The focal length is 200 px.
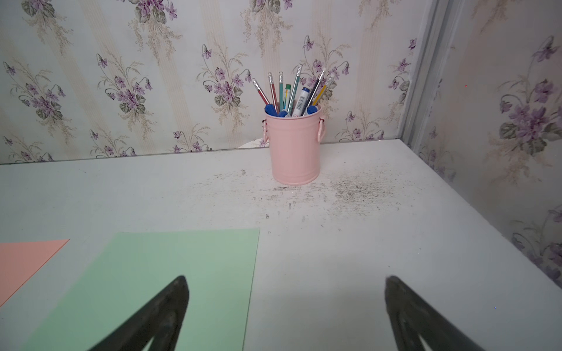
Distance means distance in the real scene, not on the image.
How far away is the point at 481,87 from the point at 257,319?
44.9 centimetres

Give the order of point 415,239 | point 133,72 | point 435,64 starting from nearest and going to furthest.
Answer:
point 415,239 → point 435,64 → point 133,72

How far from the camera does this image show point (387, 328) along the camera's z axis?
0.175 m

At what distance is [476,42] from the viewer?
1.053 ft

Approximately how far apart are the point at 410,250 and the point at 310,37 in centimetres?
42.7

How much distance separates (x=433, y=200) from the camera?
29.3 centimetres

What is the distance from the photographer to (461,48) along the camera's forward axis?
348mm

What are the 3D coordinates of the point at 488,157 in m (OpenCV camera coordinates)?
(0.324, -0.025, 0.309)

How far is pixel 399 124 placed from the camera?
0.515 meters

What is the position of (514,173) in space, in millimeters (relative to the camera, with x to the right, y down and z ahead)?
(323, -1, 275)

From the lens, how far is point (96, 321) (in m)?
0.198

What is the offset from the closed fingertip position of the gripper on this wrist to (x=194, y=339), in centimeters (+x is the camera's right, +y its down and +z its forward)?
(-8.2, 9.0, 8.4)

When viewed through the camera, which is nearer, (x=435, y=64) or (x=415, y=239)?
(x=415, y=239)

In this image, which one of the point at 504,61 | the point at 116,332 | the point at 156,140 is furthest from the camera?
the point at 156,140

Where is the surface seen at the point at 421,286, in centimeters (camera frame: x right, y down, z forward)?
(14.1, 10.7, 20.1)

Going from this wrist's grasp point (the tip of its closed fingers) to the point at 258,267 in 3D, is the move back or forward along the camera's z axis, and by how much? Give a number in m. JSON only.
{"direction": "forward", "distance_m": 0.134}

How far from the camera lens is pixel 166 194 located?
1.160 feet

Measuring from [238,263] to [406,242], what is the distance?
20.5cm

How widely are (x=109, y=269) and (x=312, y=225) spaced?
0.261 m

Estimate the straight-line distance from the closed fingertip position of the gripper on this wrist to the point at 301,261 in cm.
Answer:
14.6

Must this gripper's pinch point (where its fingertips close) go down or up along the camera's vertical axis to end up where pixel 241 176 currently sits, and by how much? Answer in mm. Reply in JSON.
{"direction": "up", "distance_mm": 46}

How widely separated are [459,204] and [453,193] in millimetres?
24

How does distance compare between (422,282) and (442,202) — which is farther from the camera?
(442,202)

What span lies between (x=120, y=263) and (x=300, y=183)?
27.3 centimetres

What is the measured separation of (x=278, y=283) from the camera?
21.4 centimetres

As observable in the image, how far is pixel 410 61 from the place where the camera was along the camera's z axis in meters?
0.446

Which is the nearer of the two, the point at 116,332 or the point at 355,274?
the point at 116,332
